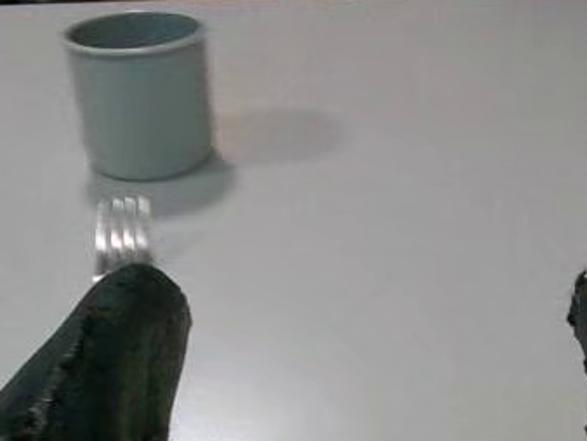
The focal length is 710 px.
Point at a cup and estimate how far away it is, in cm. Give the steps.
Pixel: (138, 94)
Edge pixels: (76, 102), (208, 90)
Apparent size = sqrt((208 - 76)^2 + (102 - 90)^2) = 133 px
Actual size ≈ 7.1 cm
Distance = focal length * actual size / apparent size = 710 * 7.1 / 133 = 37.9 cm
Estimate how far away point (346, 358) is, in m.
0.28
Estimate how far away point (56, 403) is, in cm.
6.6
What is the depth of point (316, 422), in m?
0.25
